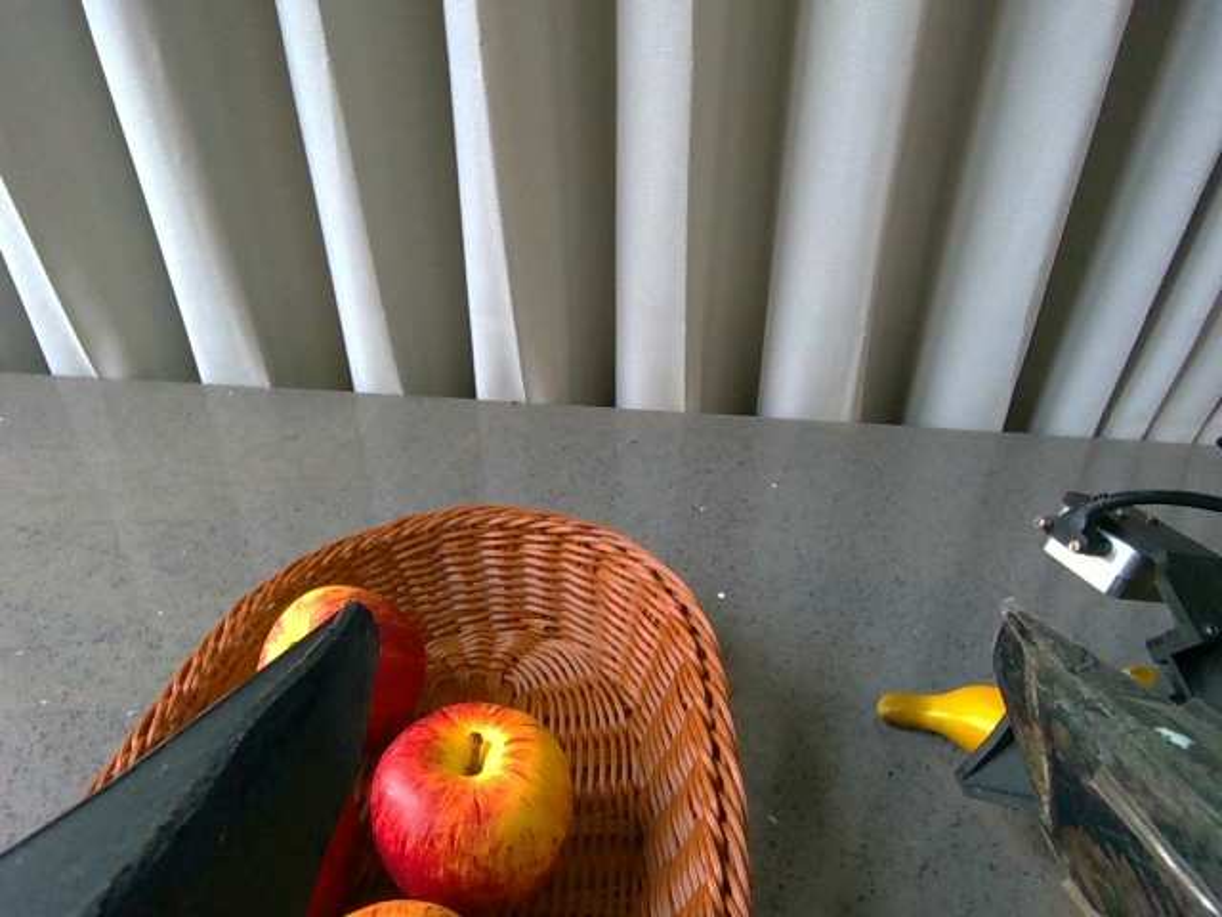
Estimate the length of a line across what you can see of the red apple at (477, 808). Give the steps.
Real size ≈ 7.0 cm
Edges: (374, 772), (561, 838)
Size in the image = √((561 − 374)² + (838 − 772)²) = 198 px
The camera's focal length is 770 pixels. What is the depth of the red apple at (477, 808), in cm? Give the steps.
Depth = focal length × real size ÷ size in the image = 770 × 7.0 ÷ 198 = 27.2 cm
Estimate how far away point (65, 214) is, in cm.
64.8
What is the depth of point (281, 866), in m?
0.078
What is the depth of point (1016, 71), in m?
0.520
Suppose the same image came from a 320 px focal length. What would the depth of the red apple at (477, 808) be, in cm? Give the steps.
Depth = focal length × real size ÷ size in the image = 320 × 7.0 ÷ 198 = 11.3 cm
